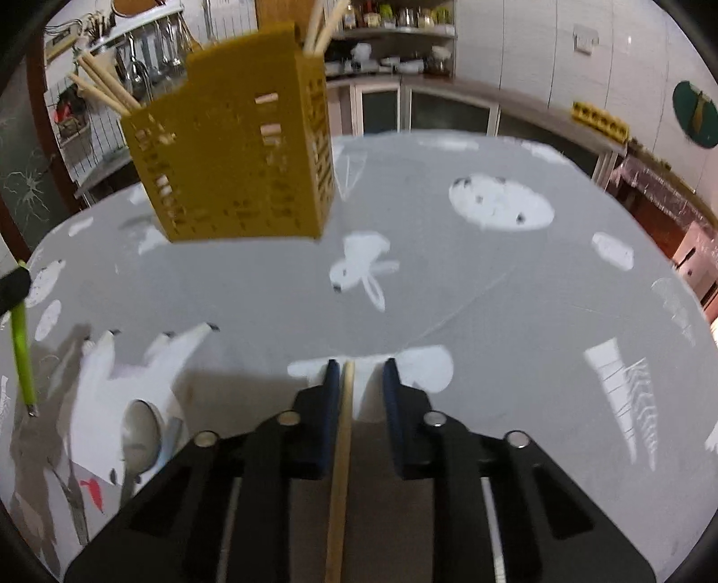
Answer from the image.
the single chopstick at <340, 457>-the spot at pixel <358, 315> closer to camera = single chopstick at <340, 457>
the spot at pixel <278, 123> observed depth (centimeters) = 13.5
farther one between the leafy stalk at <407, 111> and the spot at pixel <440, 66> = Not in view.
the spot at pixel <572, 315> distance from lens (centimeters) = 14.1
